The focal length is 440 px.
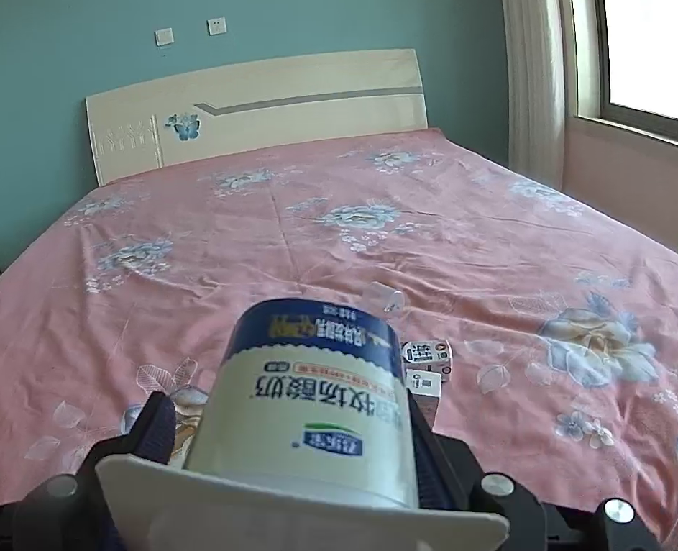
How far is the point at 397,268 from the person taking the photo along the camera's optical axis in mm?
879

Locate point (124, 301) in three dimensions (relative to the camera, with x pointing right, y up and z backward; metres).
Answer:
(-0.446, -0.053, -0.842)

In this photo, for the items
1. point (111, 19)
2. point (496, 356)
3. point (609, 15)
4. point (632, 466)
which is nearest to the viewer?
point (632, 466)

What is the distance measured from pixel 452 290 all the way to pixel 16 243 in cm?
261.4

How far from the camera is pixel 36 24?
170.0 cm

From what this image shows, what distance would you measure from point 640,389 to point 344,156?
162.4 cm

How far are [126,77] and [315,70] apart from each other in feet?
3.297

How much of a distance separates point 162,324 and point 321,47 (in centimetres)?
191.0

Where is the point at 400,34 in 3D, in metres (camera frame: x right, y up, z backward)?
(0.371, 1.321, -2.161)

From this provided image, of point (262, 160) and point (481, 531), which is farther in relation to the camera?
point (262, 160)

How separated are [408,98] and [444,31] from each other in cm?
48.3

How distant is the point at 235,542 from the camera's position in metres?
0.060

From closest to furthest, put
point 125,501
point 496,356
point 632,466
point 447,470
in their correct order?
point 125,501
point 447,470
point 632,466
point 496,356

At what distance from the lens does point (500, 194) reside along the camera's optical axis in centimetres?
127.5

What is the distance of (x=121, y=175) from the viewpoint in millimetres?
2093

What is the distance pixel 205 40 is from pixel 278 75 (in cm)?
43.4

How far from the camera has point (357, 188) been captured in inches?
56.89

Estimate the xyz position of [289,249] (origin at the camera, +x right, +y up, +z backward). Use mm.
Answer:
(-116, 62, -1026)

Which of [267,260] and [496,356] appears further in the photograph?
[267,260]

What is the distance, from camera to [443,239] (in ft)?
3.284

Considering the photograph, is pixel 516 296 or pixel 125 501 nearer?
pixel 125 501

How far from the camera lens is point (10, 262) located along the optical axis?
2228 millimetres

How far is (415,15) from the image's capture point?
212.4 cm
